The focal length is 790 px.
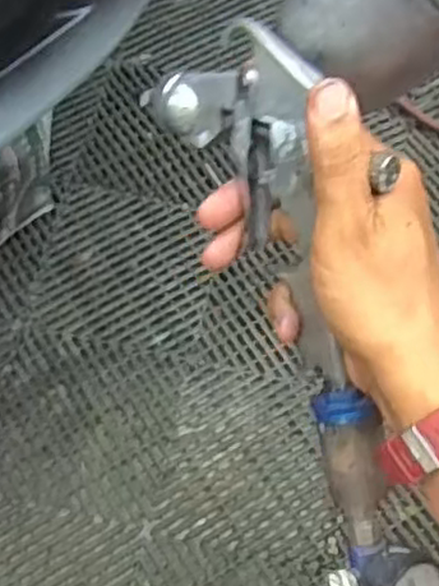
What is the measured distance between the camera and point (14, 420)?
889 mm

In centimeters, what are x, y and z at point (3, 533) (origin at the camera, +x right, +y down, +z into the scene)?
(-23.3, 25.8, 83.5)

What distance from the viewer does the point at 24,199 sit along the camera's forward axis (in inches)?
34.06

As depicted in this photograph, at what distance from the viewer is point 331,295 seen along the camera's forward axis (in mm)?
349

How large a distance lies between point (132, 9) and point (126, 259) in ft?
1.57

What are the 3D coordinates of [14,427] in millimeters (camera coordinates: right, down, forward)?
(-229, 152, 887)

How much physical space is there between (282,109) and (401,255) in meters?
0.09

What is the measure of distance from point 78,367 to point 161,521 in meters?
0.20

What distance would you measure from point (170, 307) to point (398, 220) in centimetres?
63.0

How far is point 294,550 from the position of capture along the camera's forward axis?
83.4 centimetres

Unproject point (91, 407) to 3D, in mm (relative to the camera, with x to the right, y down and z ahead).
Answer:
(-144, 131, 893)

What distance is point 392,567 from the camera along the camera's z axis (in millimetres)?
400

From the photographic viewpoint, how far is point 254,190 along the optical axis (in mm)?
403

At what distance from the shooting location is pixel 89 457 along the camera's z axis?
870 mm

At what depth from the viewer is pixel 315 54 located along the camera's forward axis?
0.38 meters

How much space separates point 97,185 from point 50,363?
0.823 feet

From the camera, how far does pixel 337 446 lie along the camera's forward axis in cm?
40.2
